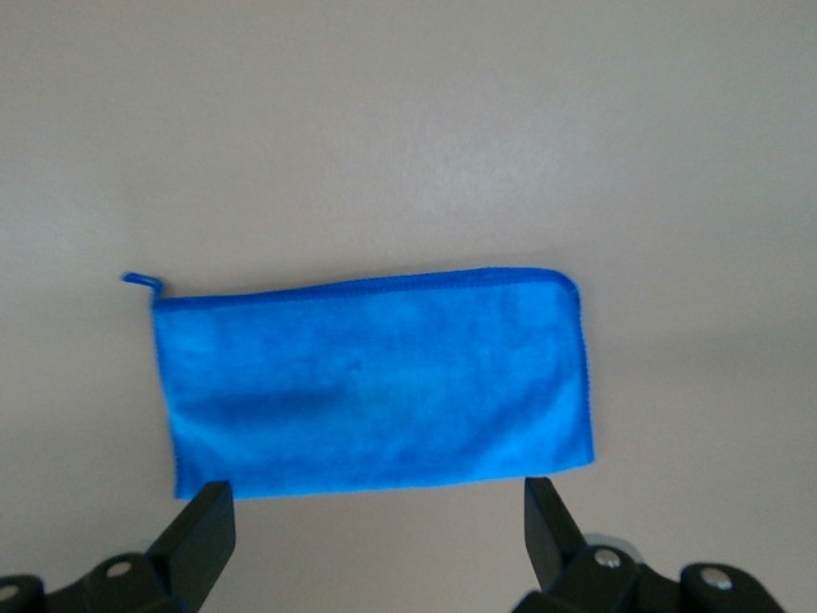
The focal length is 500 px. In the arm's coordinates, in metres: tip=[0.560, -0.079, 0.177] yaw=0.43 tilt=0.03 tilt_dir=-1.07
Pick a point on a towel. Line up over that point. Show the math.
Towel: pixel (377, 385)
Going straight down, the gripper lands at: (392, 358)
Gap right in the image ≈ -0.011 m
Gap up in the image ≈ -0.018 m
Image right, in the arm's axes = (cos(yaw), sin(yaw)) = (cos(0.43), sin(0.43)) = (0.909, 0.417)
Image up, in the arm's axes = (-sin(yaw), cos(yaw)) = (-0.417, 0.909)
Move = gap right × image right + gap up × image up = -0.011 × (0.909, 0.417) + (-0.018) × (-0.417, 0.909) = (-0.002, -0.021) m
Target = tip + move = (0.560, -0.079) + (-0.002, -0.021) = (0.558, -0.100) m
Distance to move = √((-0.002)² + (-0.021)²) = 0.021 m
Already lined up (within 0.02 m)? 0.021 ≥ 0.02, so no
